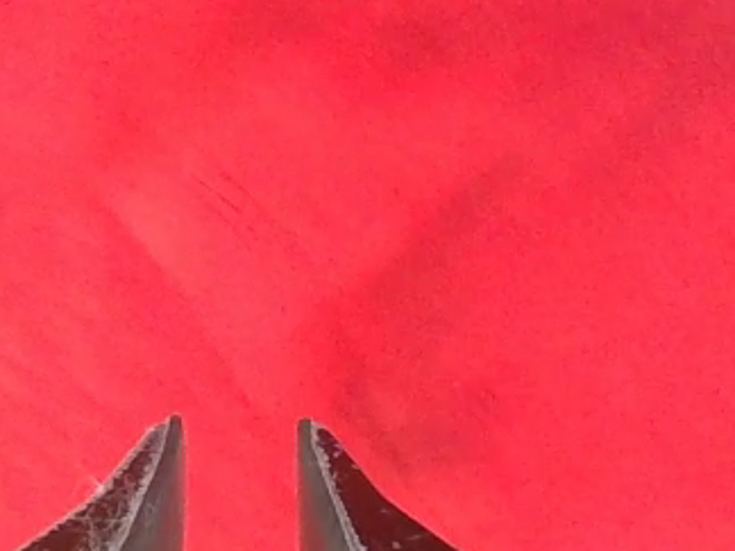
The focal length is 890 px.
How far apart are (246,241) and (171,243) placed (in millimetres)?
16

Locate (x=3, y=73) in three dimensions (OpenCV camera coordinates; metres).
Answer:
(-0.070, -0.039, 0.166)

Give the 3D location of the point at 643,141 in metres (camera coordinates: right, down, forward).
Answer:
(0.054, -0.027, 0.188)

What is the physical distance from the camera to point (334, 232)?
0.185 metres

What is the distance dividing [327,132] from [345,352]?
0.048 m

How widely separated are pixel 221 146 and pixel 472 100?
0.165 ft

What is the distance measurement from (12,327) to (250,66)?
0.246ft

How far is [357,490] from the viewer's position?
111 millimetres

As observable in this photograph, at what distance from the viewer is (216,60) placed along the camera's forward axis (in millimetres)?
171

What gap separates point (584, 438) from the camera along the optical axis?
0.684ft

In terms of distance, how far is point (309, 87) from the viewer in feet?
0.574

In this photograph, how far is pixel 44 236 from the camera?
6.99 inches

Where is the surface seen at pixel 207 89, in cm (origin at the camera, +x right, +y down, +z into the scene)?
(-3.1, -3.6, 17.2)

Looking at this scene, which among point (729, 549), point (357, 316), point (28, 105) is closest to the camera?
point (28, 105)

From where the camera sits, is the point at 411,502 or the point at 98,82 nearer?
the point at 98,82

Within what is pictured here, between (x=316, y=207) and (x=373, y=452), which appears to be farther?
(x=373, y=452)

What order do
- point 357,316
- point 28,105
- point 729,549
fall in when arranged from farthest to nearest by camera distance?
point 729,549 → point 357,316 → point 28,105

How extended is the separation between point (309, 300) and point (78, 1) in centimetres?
7.5

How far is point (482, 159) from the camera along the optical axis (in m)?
0.184

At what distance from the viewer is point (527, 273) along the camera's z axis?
0.194m

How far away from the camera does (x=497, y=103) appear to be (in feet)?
0.593

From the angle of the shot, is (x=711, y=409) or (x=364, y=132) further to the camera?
(x=711, y=409)

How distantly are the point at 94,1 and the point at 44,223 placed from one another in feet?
0.149
